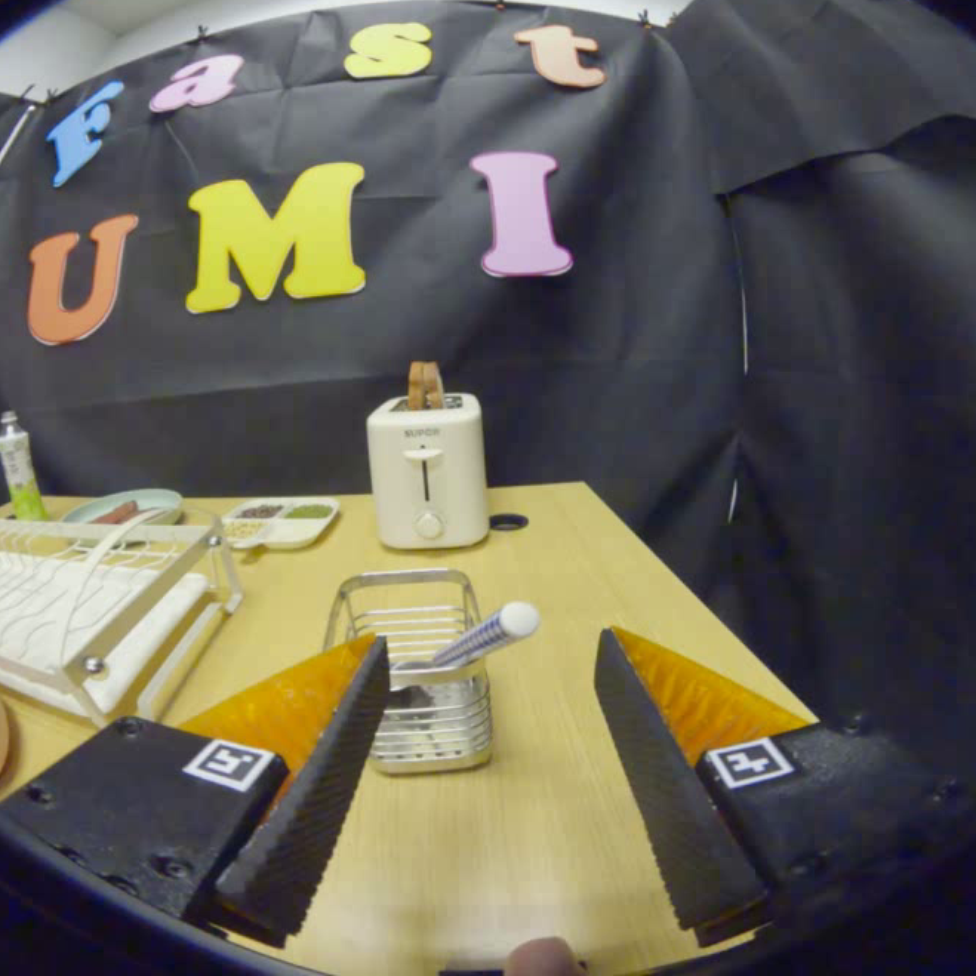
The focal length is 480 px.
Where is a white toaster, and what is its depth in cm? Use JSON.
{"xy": [427, 440], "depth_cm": 48.2}
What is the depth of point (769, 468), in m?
0.81
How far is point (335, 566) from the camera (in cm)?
46.7
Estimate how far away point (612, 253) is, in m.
0.81
